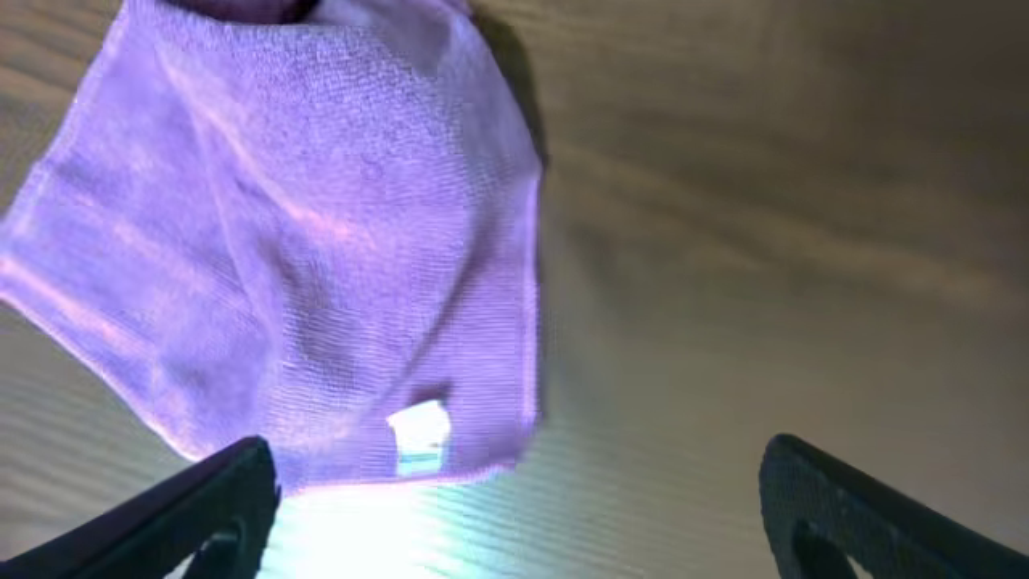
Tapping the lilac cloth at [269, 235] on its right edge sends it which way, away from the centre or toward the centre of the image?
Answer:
Away from the centre
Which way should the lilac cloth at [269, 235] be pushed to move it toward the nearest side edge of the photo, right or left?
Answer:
Left
